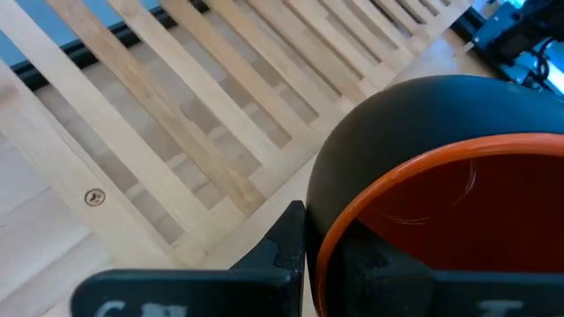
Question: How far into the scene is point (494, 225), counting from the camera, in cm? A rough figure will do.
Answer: 13 cm

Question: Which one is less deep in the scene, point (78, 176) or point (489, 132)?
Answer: point (489, 132)

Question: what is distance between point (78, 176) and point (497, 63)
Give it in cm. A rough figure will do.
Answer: 68 cm

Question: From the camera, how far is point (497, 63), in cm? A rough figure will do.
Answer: 54 cm

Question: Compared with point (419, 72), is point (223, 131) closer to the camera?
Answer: yes

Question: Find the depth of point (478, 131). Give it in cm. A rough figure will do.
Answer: 7 cm

